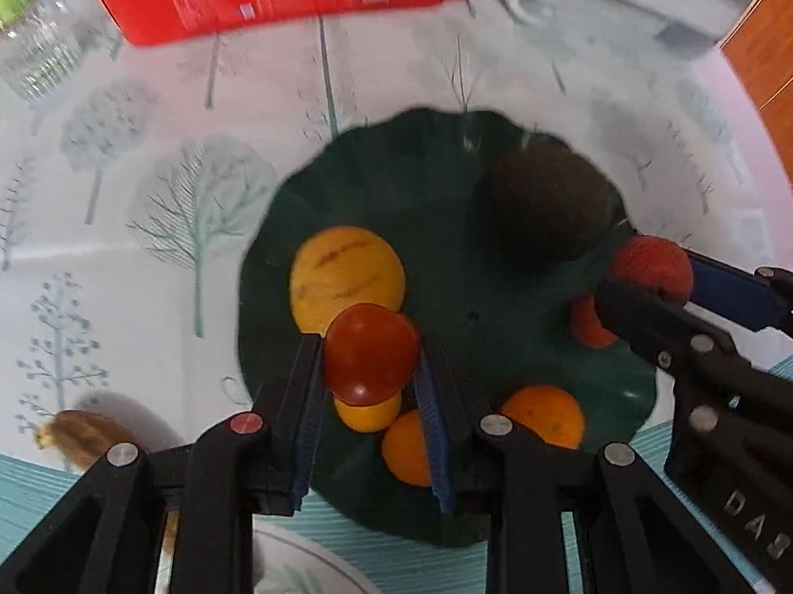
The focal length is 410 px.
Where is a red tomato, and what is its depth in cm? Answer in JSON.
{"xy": [371, 344], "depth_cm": 10.8}
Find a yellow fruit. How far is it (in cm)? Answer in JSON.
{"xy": [345, 265], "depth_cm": 17.1}
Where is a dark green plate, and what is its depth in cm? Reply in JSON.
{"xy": [405, 178], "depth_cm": 23.6}
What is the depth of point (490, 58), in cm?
29.1
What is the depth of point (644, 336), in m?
0.098
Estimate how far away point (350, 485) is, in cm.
17.0
